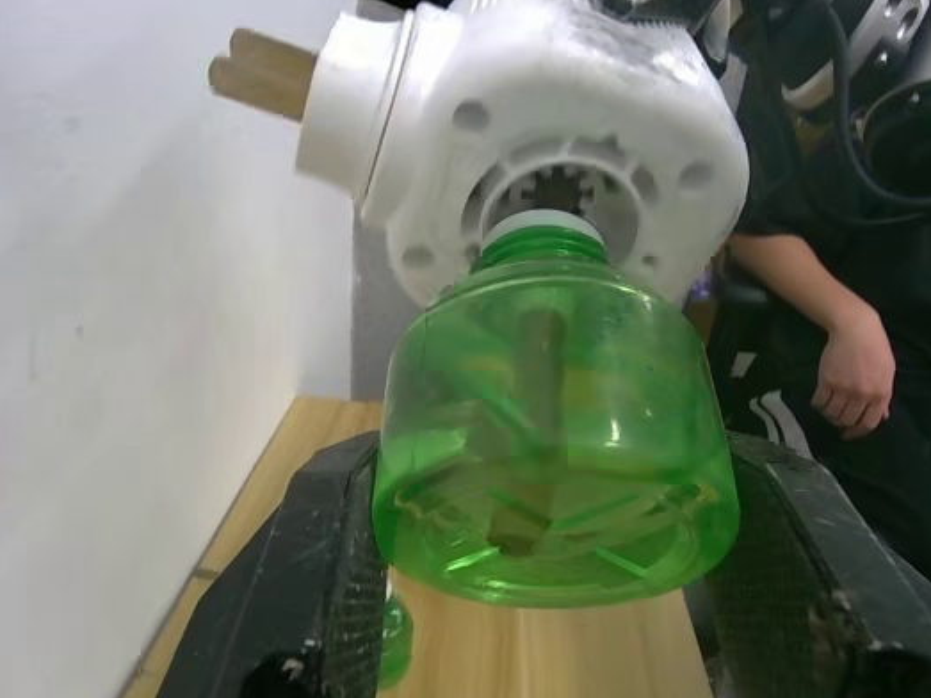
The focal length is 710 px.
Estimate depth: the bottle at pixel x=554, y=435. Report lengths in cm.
7.2cm

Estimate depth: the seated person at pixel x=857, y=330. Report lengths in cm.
87.6cm

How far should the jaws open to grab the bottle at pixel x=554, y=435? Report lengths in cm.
3.9cm

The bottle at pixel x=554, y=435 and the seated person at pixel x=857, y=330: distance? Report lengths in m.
0.938m

